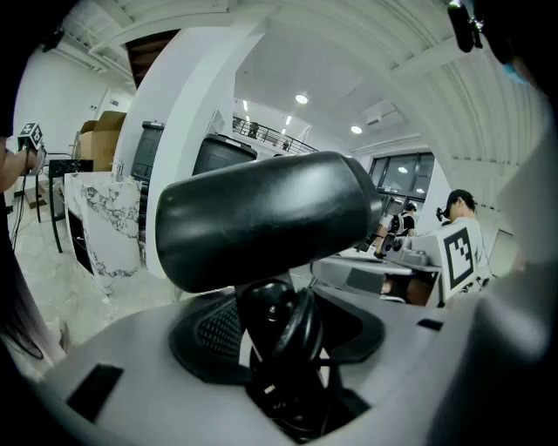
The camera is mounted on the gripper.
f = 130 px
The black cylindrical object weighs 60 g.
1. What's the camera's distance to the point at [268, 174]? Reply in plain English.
The point at [268, 174] sits 0.08m from the camera.
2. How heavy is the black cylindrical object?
60 g
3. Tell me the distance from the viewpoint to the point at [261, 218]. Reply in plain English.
The point at [261, 218] appears at a camera distance of 0.08m.
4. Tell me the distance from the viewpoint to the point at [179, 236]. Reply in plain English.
Along the camera's viewing axis, the point at [179, 236] is 0.07m out.
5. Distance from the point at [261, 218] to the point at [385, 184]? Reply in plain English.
Measured point to point, the point at [385, 184] and the point at [261, 218] are 7.25m apart.
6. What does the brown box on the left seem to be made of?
Cardboard
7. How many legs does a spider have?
A spider has eight legs.
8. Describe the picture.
A fisheye view shows a glossy black cylindrical object close to the camera in a bright white room, with people working at the right and a box on a counter at the left.
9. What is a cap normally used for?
It is worn on the head to shade the face from the sun.
